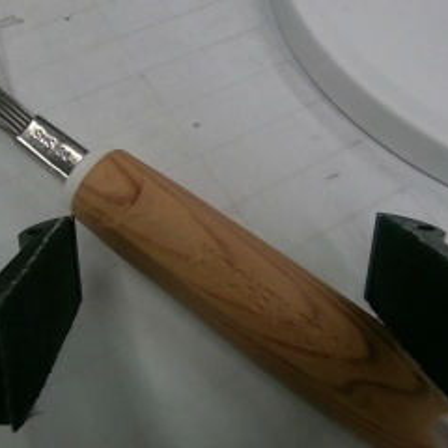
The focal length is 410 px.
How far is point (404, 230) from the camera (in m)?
0.076
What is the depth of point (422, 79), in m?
0.124
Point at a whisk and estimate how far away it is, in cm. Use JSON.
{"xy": [284, 316], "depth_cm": 8.3}
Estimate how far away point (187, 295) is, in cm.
9.1
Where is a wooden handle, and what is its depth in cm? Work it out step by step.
Pixel: (314, 340)
Opposite edges: (90, 173), (432, 426)
Span in pixels = sqrt((432 - 90)^2 + (426 - 173)^2) = 425 px
Physical span: about 8.5 cm
Depth = focal length * physical span / span in pixels = 410 * 8.5 / 425 = 8.2 cm
